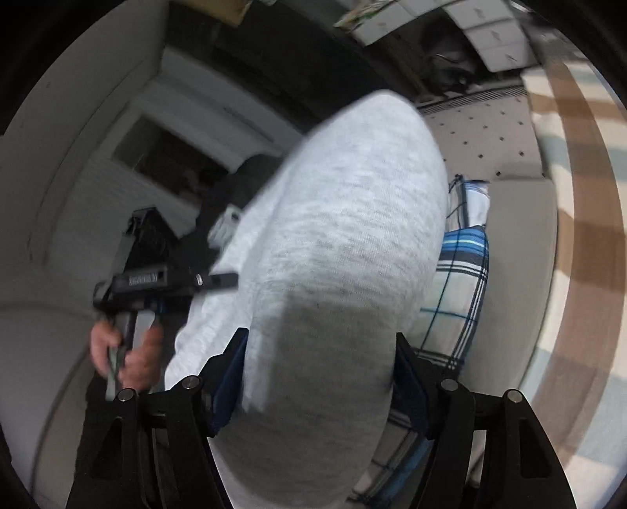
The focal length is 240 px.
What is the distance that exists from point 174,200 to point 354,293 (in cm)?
262.2

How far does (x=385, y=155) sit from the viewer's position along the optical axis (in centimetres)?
13.1

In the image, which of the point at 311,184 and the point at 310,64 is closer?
the point at 311,184

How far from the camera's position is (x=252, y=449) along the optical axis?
0.306 ft

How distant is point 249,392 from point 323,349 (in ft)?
0.13

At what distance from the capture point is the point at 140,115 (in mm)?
1790

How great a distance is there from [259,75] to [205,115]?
0.90 m

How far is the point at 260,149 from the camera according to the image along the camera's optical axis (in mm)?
2417

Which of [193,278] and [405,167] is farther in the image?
[193,278]

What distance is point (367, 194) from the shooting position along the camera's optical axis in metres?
0.12

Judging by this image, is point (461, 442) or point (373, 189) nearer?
point (461, 442)

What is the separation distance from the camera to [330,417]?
9.8 centimetres

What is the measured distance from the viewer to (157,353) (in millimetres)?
196

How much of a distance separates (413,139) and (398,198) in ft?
0.18

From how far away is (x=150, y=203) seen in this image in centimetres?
201.0

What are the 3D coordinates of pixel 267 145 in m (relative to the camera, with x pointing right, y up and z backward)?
(-0.582, 1.398, -2.432)

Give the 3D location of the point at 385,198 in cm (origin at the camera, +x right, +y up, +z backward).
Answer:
(3.7, 3.8, -12.5)
